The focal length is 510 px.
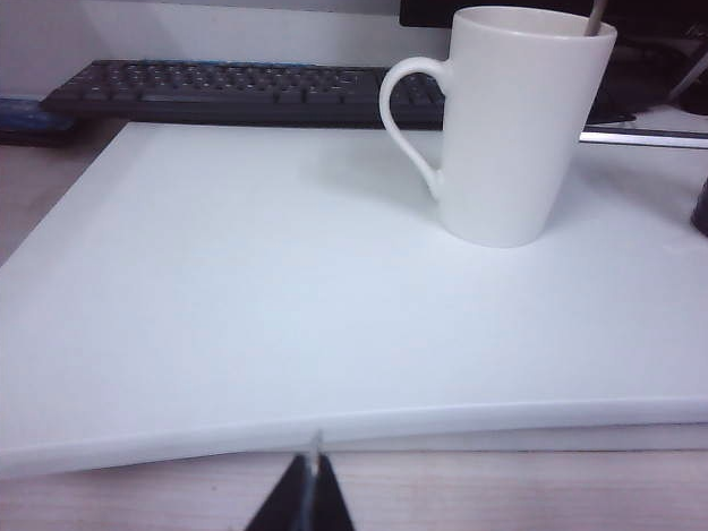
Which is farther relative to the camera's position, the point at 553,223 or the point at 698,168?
the point at 698,168

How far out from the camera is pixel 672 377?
0.234 meters

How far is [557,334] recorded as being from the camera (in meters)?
0.255

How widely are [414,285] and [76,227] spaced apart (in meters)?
0.206

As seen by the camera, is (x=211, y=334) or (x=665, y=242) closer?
(x=211, y=334)

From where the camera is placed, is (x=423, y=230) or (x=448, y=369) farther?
(x=423, y=230)

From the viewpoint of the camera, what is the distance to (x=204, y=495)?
0.210m

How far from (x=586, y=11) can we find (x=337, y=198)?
0.294m

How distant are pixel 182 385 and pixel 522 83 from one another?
214 millimetres

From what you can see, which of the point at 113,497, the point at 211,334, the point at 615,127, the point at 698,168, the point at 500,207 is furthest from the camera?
the point at 615,127

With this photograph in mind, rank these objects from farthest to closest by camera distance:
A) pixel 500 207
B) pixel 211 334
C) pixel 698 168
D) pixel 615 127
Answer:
pixel 615 127, pixel 698 168, pixel 500 207, pixel 211 334

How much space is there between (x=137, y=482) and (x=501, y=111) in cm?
24.3

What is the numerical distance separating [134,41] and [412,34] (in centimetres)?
29.4

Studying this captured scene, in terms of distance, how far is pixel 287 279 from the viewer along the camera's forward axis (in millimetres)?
283

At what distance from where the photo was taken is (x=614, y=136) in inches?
18.40

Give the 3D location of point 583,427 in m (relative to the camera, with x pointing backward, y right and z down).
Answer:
(-0.228, 0.103, 0.072)

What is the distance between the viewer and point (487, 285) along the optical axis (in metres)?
0.286

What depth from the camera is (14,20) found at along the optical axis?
0.537 metres

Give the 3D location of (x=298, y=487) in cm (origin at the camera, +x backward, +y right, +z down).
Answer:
(-8.6, -0.9, 3.7)

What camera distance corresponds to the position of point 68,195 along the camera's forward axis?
1.135ft

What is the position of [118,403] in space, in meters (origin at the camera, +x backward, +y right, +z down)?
(-0.211, -0.095, 0.056)

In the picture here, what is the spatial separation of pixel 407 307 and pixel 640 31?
38.0cm

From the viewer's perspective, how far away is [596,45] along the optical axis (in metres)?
0.247
